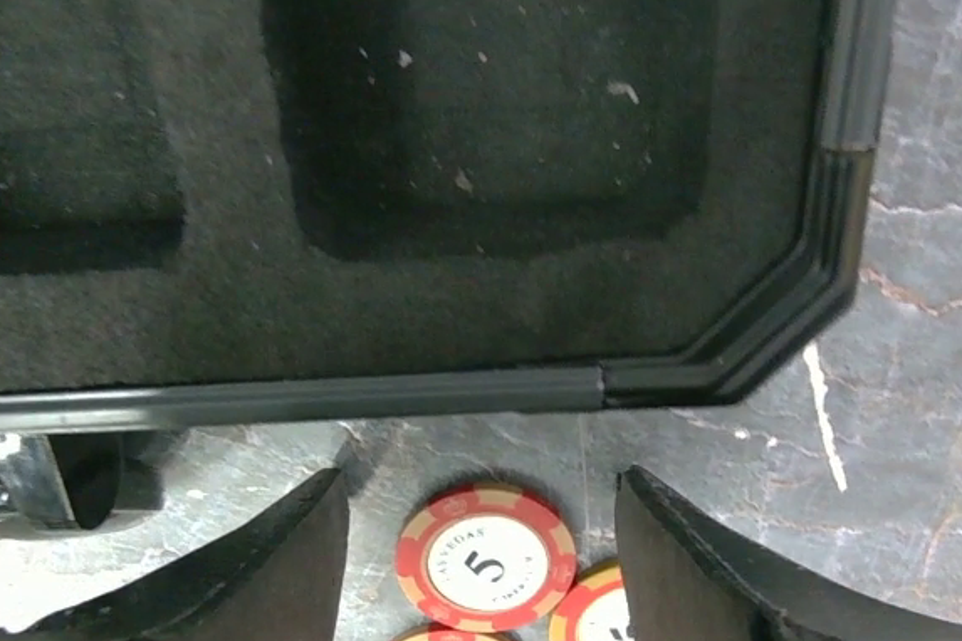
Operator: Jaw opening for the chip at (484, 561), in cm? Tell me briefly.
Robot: 3.9 cm, roughly.
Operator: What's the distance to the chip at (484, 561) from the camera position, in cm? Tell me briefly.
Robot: Roughly 16.0 cm from the viewpoint.
